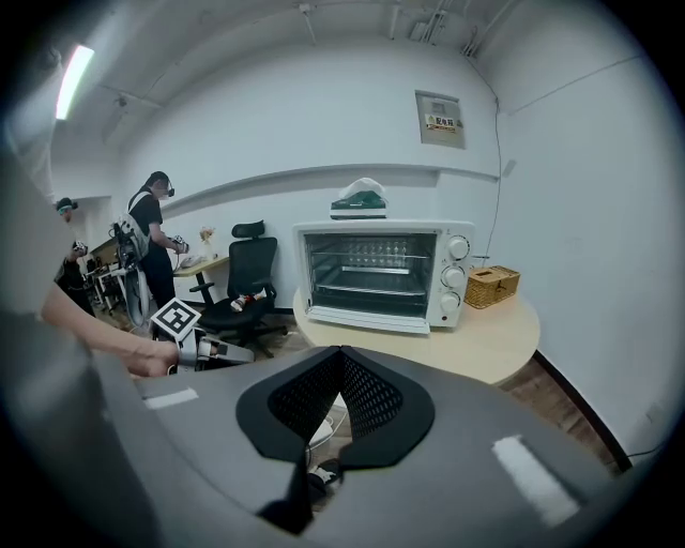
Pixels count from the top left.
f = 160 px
depth at the spot at x=219, y=344 ... 22 cm
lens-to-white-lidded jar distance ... white-lidded jar not found
round table in frame ... 1
the spot at x=302, y=340 distance to camera ... 132 cm
